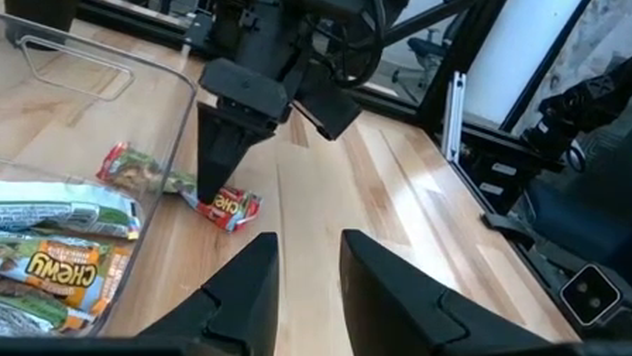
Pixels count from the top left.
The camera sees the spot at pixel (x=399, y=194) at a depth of 0.553 m.
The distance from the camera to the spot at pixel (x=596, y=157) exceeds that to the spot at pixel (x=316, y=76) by 1.843 m.
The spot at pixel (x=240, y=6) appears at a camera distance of 0.673 m.
